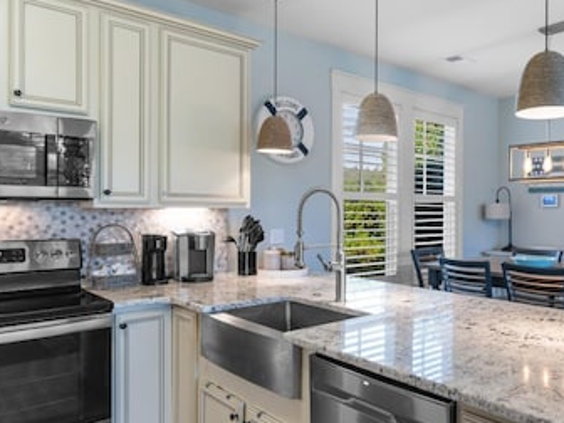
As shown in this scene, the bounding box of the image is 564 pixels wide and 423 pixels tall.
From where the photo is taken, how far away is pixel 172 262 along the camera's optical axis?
3.20 m

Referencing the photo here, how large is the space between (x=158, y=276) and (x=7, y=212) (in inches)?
30.7

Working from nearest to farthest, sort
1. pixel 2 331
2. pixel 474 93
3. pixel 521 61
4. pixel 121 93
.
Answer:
pixel 2 331, pixel 121 93, pixel 521 61, pixel 474 93

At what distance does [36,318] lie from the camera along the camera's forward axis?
2.35 metres

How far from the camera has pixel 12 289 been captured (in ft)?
8.95

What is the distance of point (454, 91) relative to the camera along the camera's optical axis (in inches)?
197

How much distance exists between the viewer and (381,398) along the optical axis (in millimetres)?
1416

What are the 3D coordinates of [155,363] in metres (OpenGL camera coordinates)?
(-0.58, -0.73, -2.64)

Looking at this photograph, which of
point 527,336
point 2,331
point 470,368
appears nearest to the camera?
point 470,368

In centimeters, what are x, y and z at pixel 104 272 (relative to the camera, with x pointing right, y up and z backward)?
(-90, -32, -293)

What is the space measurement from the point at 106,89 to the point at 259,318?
139 centimetres

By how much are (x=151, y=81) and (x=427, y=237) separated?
3020 mm

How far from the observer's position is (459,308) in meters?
2.08

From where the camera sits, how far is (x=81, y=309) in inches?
95.9

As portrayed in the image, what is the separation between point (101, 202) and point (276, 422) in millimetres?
1455

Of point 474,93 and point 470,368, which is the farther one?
point 474,93

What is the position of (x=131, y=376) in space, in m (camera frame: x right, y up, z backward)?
(-0.67, -0.77, -2.58)

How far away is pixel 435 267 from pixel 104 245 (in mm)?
2265

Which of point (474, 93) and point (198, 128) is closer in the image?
point (198, 128)

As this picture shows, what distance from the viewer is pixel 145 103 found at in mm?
2879

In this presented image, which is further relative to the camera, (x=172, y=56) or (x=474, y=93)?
(x=474, y=93)

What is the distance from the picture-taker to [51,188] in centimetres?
261

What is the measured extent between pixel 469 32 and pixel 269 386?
2898mm
